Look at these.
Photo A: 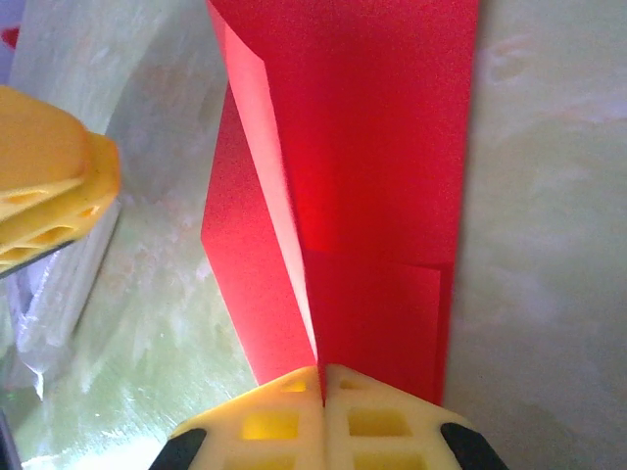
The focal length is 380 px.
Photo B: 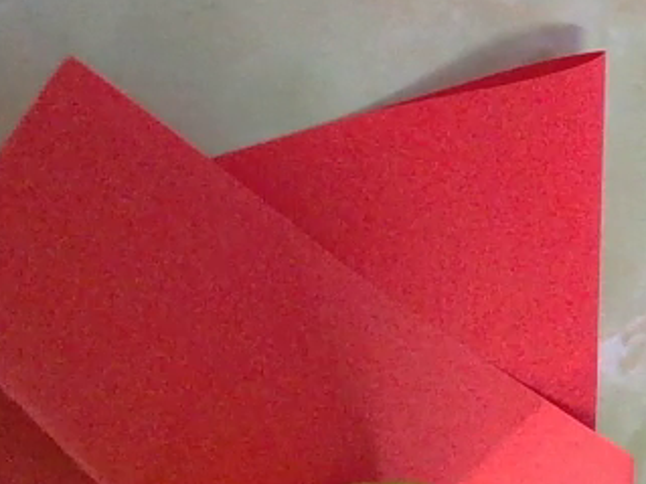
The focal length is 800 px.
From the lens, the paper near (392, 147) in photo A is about 96 millimeters away.
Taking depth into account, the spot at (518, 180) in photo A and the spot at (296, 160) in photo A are 61 millimeters apart.
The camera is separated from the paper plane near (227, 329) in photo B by 74 millimeters.
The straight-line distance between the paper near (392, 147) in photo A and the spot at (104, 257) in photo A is 175 millimeters.
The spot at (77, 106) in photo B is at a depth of 62 millimeters.
